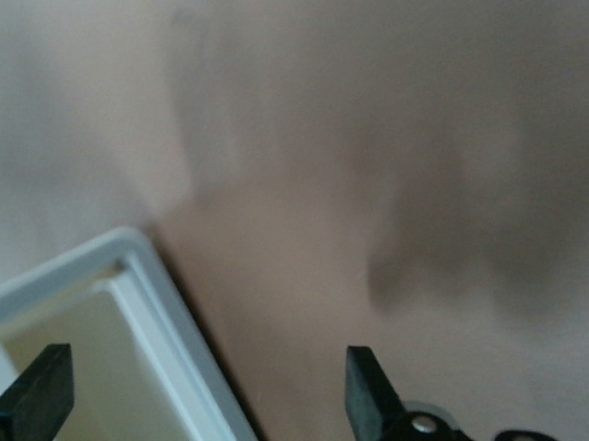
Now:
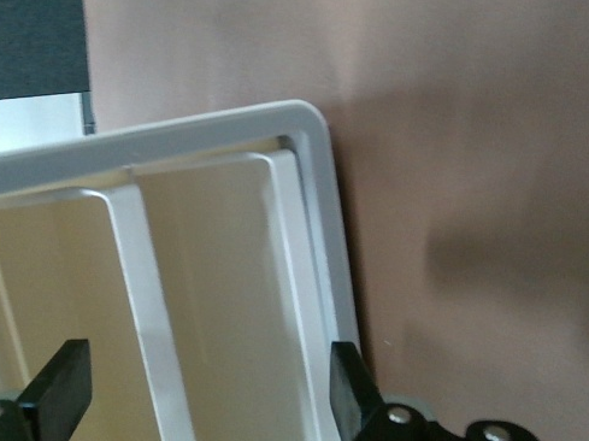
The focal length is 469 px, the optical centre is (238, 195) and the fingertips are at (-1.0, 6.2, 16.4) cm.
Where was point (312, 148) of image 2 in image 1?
[143, 262]
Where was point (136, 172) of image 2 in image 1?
[0, 332]
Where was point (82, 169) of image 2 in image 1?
out of view
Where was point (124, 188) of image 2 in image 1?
out of view
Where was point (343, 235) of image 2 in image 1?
[195, 323]
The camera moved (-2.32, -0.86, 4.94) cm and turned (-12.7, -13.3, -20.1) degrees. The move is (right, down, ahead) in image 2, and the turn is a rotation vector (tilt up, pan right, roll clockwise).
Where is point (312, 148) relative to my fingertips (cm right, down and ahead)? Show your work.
Match in image 1: (143, 262)
Lens distortion: small
With the camera's turn undone = (143, 262) rotated by (12.7, 13.3, 20.1) degrees = (253, 142)
Disparity in x = 253 - 312 = -59 px
Pixels from centre = 253 - 238 = 15 px
Depth = (focal length · move right - pixels from centre · move ahead) / disparity = (469 · (-2.32) - 15 · 4.94) / (-59) = (-1088.08 - 74.1) / (-59) = -1162.18 / (-59) = 19.7 cm
Right of the camera = (x - centre x) · depth / focal length = (312 - 238) · 19.7 / 469 = 3.1 cm
Down from the camera = (y - centre y) · depth / focal length = (148 - 195) · 19.7 / 469 = -2.0 cm
Offset = (right, down, depth) - fingertips = (3.1, -2.0, 19.7) - (-1.0, 6.2, 16.4) = (4.1, -8.2, 3.3) cm
Is that point where the fingertips would close? no
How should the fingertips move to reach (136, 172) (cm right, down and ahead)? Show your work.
Match in image 1: (0, 332)
Lens distortion: small, but the parallax is too slight for a reliable depth
Depth by eye ≈ 16.4 cm
Right of the camera = (x - centre x) · depth / focal length = (136 - 238) · 16.4 / 469 = -3.6 cm
Down from the camera = (y - centre y) · depth / focal length = (172 - 195) · 16.4 / 469 = -0.8 cm
Offset = (right, down, depth) - fingertips = (-3.6, -0.8, 16.4) - (-1.0, 6.2, 16.4) = (-2.6, -7.0, 0.0) cm
Is that point where the fingertips would close? no
